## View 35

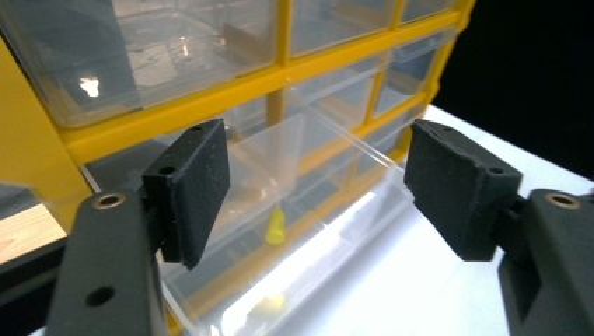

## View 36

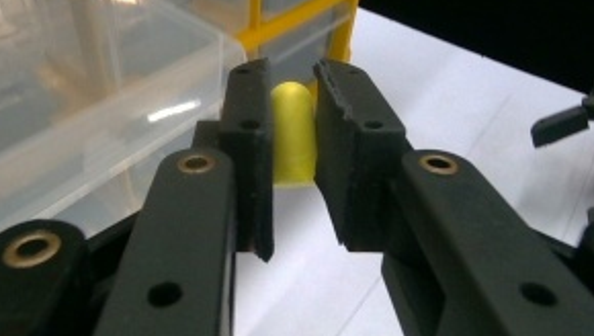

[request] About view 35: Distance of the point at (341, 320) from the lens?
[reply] 287 mm
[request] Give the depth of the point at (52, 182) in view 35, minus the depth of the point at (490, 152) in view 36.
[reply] -314 mm
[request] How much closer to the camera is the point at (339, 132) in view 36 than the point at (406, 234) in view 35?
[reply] 275 mm
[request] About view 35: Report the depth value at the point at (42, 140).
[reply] 110 mm
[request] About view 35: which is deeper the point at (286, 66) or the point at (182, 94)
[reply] the point at (286, 66)
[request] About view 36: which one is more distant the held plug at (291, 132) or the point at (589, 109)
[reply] the point at (589, 109)
